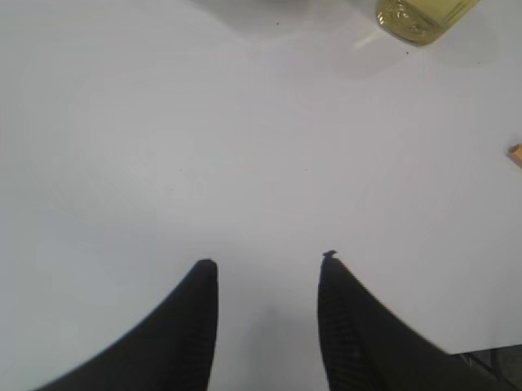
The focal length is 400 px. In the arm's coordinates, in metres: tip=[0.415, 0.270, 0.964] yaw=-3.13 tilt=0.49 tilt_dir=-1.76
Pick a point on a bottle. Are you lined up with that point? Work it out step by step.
Bottle: pixel (419, 20)
Going straight down, the gripper lands at: (238, 250)
Gap right in the image ~ 0.146 m
Gap up in the image ~ 0.189 m
Image right, in the arm's axes = (cos(yaw), sin(yaw)) = (cos(-3.13), sin(-3.13)) = (-1.000, -0.012)
Image up, in the arm's axes = (-sin(yaw), cos(yaw)) = (0.012, -1.000)
Move = gap right * image right + gap up * image up = 0.146 * (-1.000, -0.012) + 0.189 * (0.012, -1.000) = (-0.144, -0.191) m
Target = tip + move = (0.415, 0.270) + (-0.144, -0.191) = (0.271, 0.079) m
Length of the move = sqrt((-0.144)**2 + (-0.191)**2) = 0.239 m
Lined up (within 0.02 m)? 0.239 >= 0.02, so no
